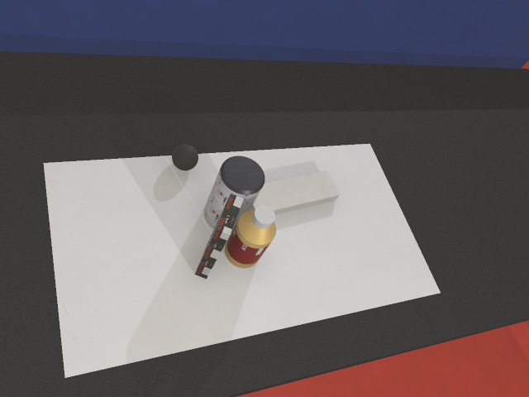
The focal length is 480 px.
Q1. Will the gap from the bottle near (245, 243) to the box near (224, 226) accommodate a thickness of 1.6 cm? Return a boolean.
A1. false

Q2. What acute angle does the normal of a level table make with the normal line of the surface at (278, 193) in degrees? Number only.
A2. 0

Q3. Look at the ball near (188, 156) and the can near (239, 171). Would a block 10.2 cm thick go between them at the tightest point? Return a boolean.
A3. false

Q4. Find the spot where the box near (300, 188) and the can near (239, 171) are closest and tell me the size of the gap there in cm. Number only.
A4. 1.3

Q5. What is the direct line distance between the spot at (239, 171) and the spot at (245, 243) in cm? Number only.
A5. 10.2

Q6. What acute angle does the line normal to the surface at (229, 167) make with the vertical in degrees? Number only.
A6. 1

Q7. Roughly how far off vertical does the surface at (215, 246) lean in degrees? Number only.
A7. 0

